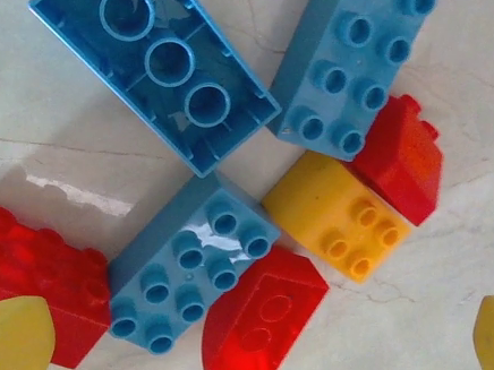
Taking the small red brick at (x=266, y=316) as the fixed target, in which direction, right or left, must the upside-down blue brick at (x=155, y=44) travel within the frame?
right
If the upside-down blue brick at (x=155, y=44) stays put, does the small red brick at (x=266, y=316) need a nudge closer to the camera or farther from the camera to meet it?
closer
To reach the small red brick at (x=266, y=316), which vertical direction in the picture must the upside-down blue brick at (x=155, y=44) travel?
down
